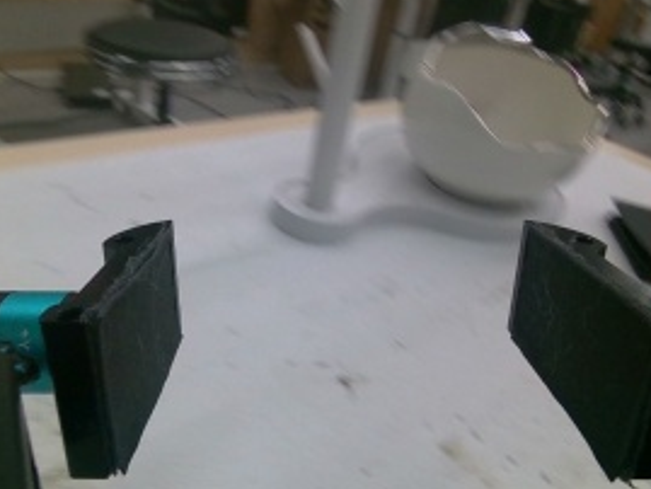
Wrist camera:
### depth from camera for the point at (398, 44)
2.40m.

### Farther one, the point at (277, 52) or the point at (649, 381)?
The point at (277, 52).

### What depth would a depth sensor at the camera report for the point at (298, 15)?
2.69m.

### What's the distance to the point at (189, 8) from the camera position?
2.59m.

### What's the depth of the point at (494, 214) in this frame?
0.37m.

